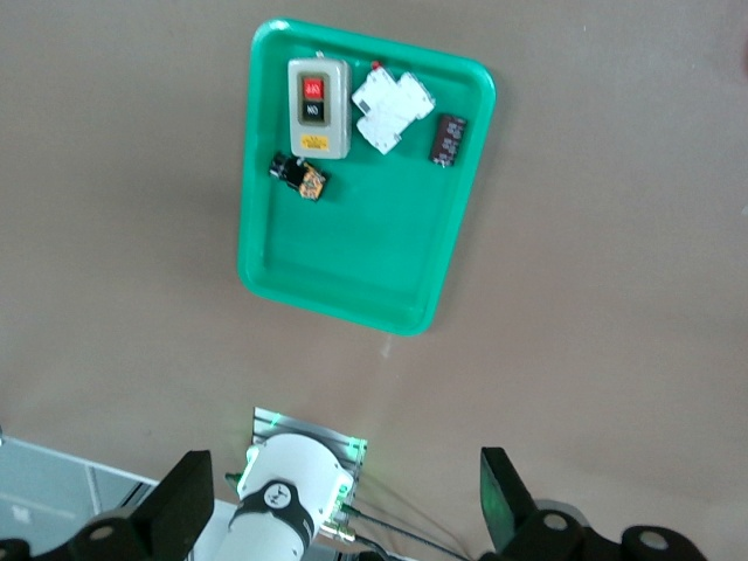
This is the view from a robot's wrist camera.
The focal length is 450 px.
(1) Figure out whether the yellow label lies left or right of the hand.
Solution: left
(2) Compute the depth of the yellow label in camera coordinates. Report lengths in cm. Roughly is fine. Spell it out.
Solution: forty-nine centimetres
(3) is it lined up with the green tray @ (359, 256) within 3.1 centimetres or not
Reply YES or NO.
Solution: NO
(4) Along the approach vector, what's the offset from the TCP to the green tray, in cm? Roughly is fine. Spell it out.
Solution: forty-three centimetres
